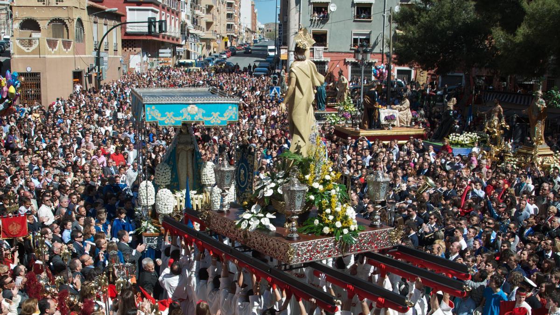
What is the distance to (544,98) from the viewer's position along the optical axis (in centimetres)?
1880

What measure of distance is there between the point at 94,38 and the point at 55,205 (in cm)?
2706

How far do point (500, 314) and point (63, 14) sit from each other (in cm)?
2937

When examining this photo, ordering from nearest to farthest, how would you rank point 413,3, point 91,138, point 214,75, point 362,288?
point 362,288
point 91,138
point 413,3
point 214,75

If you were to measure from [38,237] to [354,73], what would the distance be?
3772 centimetres

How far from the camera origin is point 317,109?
91.7ft

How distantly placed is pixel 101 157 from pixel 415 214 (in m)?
8.67

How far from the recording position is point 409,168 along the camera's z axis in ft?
45.8

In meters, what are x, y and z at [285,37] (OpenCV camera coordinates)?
(0.45, -10.07, 50.41)

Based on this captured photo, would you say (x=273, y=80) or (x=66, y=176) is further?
(x=273, y=80)

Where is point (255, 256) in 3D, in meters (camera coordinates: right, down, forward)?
(-0.31, 1.25, 7.54)

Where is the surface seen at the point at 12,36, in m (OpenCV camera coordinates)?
(-12.93, -5.84, 29.00)

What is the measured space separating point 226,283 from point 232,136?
1101cm

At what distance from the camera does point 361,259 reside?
7160 mm

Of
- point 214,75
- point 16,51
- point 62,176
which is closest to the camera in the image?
point 62,176

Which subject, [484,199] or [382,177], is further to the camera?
[484,199]

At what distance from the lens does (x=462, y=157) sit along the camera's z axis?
1562cm

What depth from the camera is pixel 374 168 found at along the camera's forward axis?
1364cm

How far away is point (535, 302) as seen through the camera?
23.1ft

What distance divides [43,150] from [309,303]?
1126 cm

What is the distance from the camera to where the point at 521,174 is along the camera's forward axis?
12.7 meters

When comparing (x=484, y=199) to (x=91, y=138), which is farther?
(x=91, y=138)

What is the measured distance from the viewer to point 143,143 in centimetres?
1451
